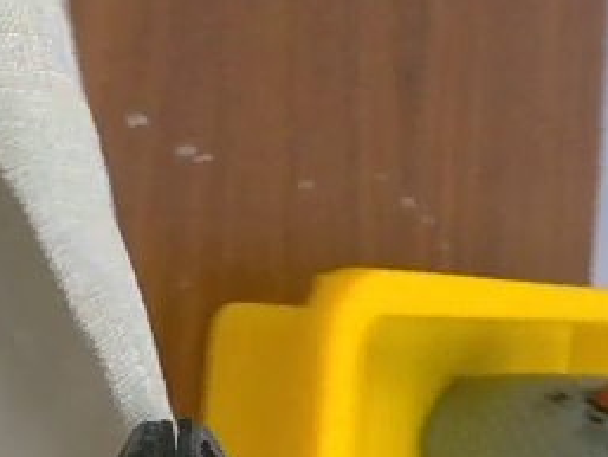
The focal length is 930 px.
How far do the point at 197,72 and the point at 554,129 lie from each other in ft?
0.673

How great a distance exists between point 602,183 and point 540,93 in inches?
2.76

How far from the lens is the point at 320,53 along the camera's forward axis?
31.4 centimetres

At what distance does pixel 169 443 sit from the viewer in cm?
13.0

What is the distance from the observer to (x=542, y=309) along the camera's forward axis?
0.972ft

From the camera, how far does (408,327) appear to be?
347mm

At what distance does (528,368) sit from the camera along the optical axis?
1.308 feet

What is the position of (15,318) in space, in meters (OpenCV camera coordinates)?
(-0.074, 0.023, 0.233)

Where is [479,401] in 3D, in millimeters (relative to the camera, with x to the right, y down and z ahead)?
(64, 64, 349)

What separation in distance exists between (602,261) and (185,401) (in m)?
0.262

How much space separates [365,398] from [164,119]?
0.129 m

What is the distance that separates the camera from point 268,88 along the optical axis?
0.297 meters

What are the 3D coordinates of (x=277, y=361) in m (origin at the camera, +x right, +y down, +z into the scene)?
(-0.007, 0.036, 0.250)

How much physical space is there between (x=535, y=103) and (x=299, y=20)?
0.481 ft

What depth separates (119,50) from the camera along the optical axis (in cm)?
25.6

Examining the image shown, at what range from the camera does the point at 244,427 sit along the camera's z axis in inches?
10.06

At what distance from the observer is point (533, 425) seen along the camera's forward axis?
0.327m

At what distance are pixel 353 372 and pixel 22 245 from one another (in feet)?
0.296
